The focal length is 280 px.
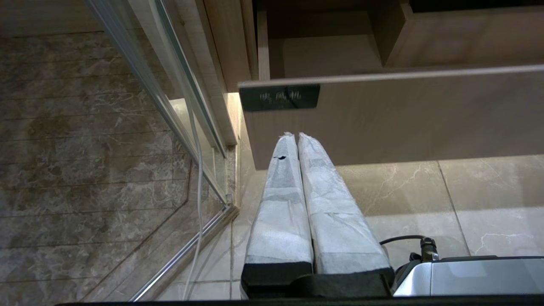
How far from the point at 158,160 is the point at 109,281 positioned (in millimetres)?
293

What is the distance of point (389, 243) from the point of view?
0.660m

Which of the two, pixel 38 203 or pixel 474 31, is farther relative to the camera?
pixel 38 203

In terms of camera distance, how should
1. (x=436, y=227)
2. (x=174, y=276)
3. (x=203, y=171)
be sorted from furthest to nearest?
(x=436, y=227) > (x=174, y=276) > (x=203, y=171)

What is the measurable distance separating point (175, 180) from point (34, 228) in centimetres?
32.3

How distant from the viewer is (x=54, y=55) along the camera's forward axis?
87.1cm

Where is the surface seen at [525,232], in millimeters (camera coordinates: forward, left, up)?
(658, -614, -184)

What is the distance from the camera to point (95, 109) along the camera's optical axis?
2.581ft

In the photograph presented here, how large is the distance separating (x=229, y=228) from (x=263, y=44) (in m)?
0.425

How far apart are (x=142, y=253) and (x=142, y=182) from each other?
173 millimetres

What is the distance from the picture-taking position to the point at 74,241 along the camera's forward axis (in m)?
0.615

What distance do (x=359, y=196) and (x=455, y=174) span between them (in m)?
0.269

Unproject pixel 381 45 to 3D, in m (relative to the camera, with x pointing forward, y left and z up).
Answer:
(0.565, -0.227, 0.227)

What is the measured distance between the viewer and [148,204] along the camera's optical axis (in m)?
0.660

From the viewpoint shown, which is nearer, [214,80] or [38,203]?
[214,80]

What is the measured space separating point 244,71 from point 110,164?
1.418ft

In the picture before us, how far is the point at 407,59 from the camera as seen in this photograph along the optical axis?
0.548 meters

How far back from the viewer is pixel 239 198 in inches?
27.58

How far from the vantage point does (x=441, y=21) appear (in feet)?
1.567

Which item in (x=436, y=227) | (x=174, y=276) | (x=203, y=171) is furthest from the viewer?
(x=436, y=227)

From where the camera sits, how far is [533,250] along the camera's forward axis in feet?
2.093

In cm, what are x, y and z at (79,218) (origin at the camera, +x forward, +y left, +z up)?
(63.9, 44.4, -14.5)

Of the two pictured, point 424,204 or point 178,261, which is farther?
point 424,204
